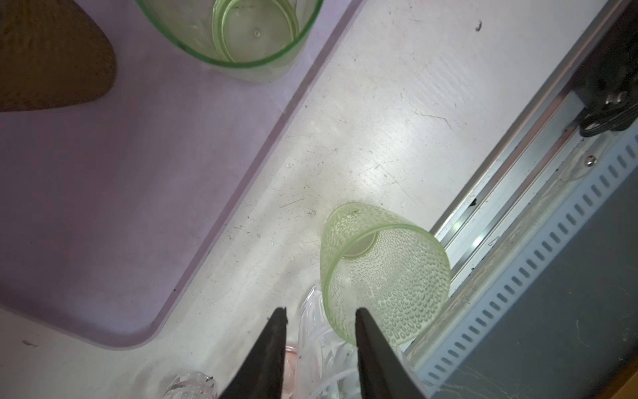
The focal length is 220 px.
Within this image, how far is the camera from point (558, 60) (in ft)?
0.61

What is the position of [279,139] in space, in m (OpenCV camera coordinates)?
(-0.028, -0.037, 0.156)

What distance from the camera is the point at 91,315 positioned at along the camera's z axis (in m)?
0.18

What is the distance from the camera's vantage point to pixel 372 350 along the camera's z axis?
6.9cm

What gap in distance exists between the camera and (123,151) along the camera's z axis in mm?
157

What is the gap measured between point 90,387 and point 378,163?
31.5cm

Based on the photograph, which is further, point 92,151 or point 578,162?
point 578,162

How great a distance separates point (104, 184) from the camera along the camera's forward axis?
0.525 feet

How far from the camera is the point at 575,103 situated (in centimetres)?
19.6

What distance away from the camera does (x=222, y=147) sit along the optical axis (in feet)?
0.54

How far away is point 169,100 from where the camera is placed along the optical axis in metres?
0.15

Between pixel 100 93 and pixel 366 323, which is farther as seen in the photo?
pixel 100 93

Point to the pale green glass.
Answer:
(383, 273)

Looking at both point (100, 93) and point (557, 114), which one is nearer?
point (100, 93)

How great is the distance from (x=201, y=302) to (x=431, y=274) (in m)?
0.19

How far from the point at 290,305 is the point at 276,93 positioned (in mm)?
170

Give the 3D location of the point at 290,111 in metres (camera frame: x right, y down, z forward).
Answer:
(-0.021, -0.058, 0.163)

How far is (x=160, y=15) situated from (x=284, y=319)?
0.12m
